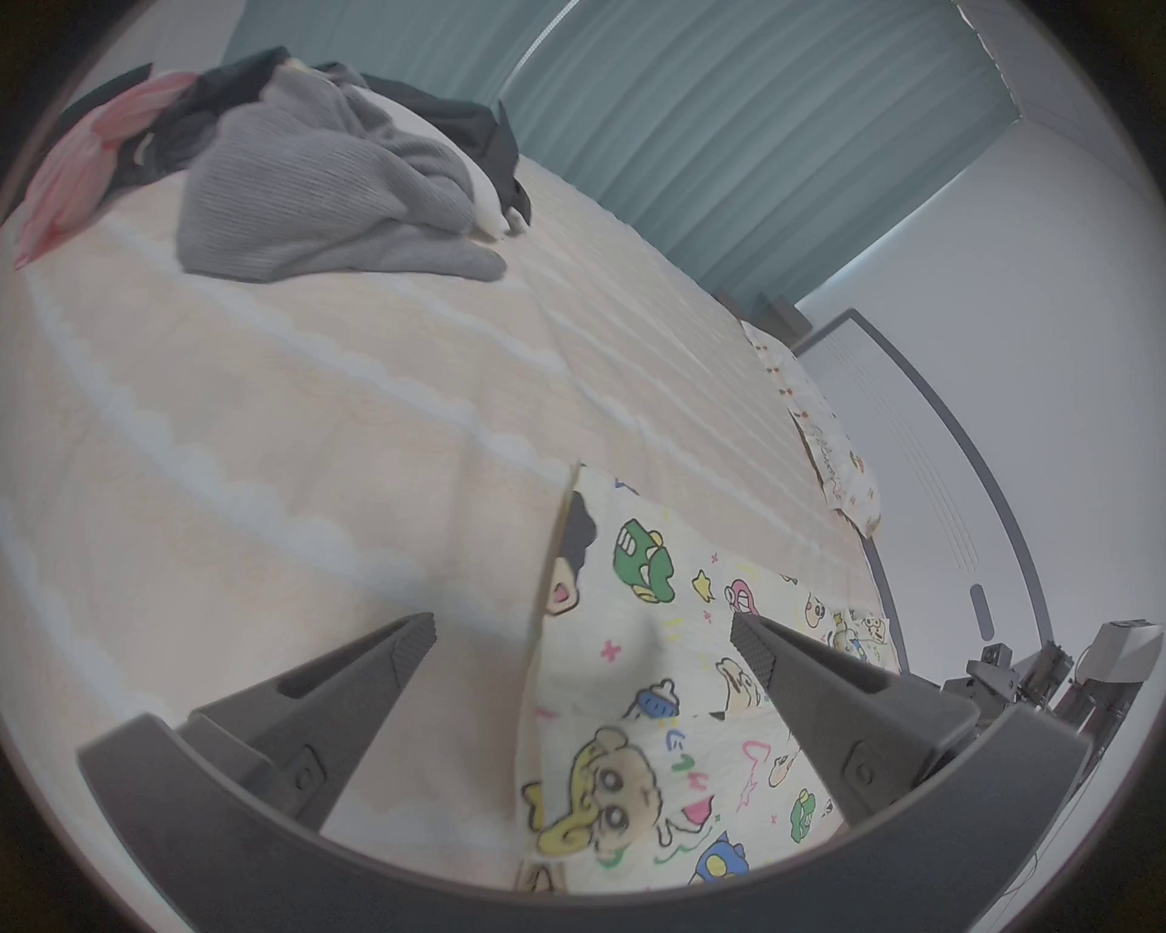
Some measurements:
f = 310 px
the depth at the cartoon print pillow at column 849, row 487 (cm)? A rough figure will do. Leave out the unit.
57
